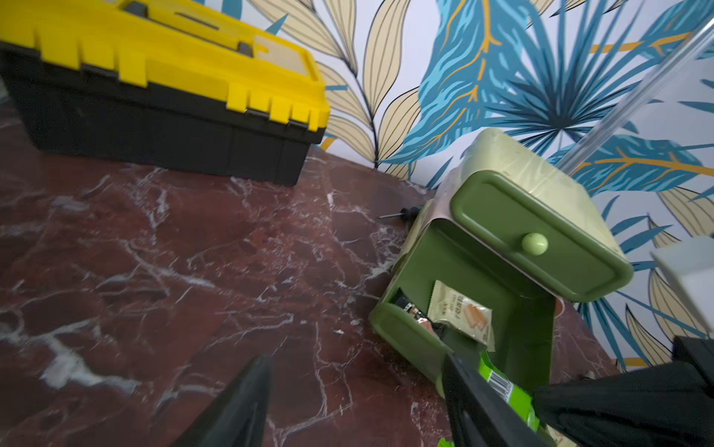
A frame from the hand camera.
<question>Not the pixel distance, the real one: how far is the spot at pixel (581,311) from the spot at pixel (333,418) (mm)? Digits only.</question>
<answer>736</answer>
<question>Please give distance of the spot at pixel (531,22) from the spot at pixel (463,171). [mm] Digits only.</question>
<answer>411</answer>
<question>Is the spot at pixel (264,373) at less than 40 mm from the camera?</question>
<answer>no</answer>
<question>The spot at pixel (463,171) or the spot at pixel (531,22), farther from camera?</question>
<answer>spot at pixel (531,22)</answer>
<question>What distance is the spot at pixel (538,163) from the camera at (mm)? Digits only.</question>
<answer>371</answer>
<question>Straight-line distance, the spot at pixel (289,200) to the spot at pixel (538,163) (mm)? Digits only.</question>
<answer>398</answer>
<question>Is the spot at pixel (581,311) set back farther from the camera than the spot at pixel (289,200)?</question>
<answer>yes</answer>
